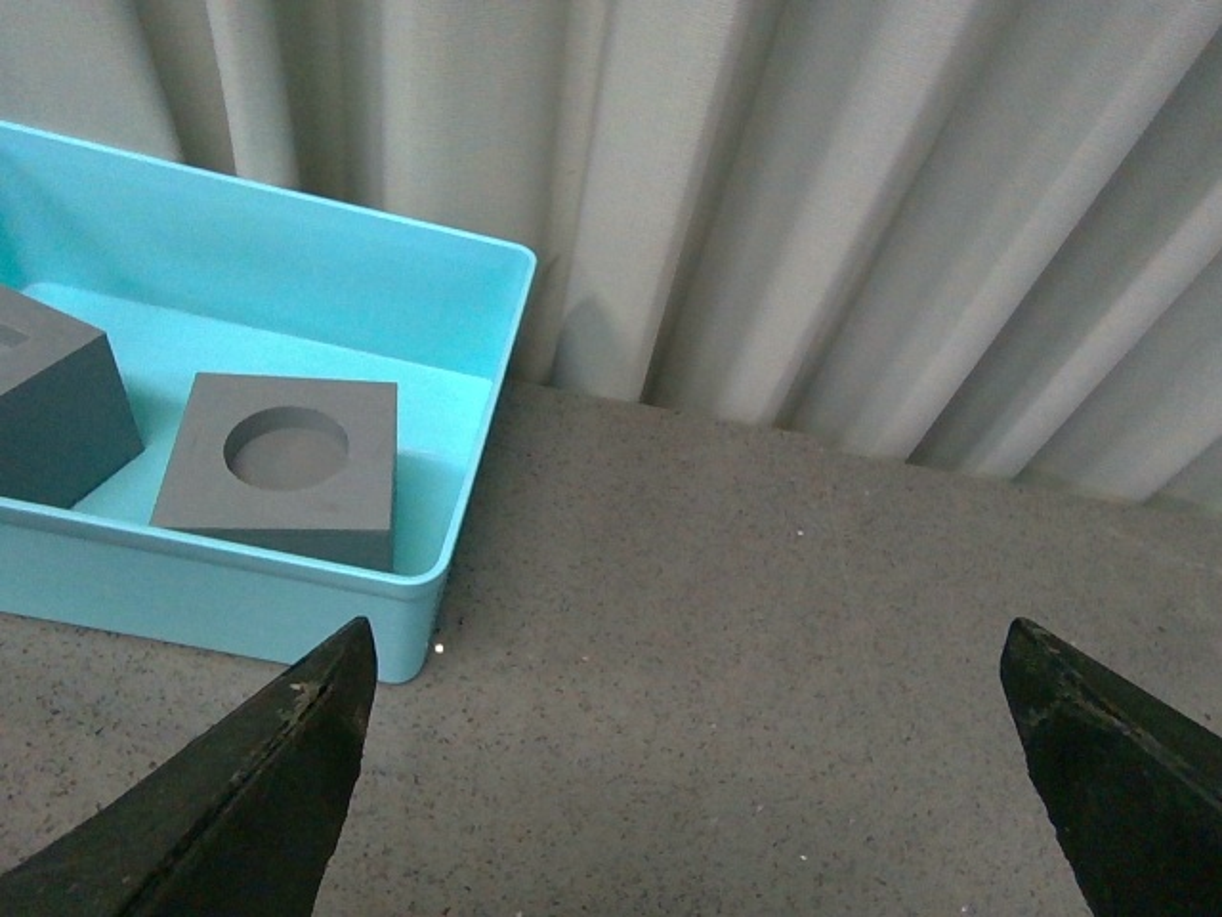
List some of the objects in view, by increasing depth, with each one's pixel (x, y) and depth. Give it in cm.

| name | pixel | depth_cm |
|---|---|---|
| gray block | [304, 467] | 33.5 |
| gray block | [67, 425] | 34.9 |
| light blue plastic bin | [184, 270] | 46.0 |

